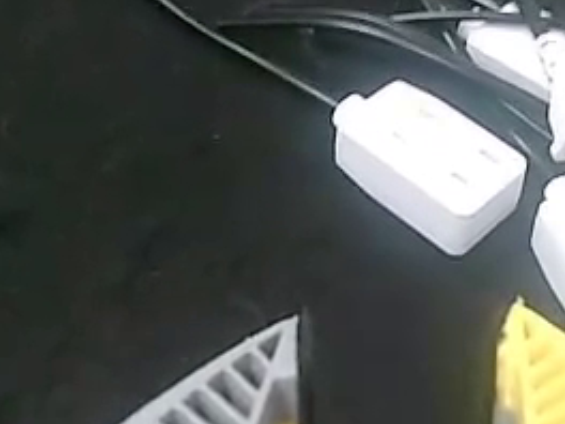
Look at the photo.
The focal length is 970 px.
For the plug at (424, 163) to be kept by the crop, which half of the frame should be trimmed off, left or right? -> left
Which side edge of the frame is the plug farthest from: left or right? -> left
